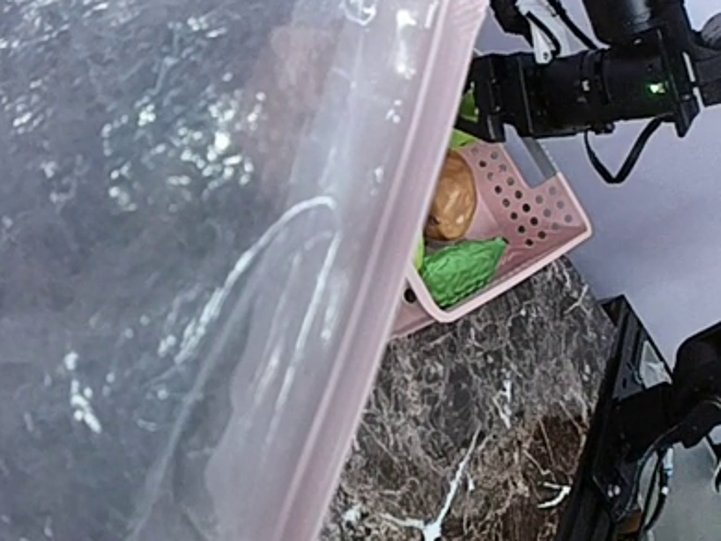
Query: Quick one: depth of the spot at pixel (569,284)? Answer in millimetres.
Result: The camera is 675 mm from the spot at pixel (569,284).
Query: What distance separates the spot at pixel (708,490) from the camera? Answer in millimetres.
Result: It's 726 mm away.
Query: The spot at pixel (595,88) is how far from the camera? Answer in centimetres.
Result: Estimated at 43.0 cm.
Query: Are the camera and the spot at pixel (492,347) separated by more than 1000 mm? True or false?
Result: False
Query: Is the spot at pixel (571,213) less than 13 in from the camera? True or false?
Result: False
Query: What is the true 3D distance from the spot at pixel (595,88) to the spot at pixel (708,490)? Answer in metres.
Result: Just about 0.587 m.
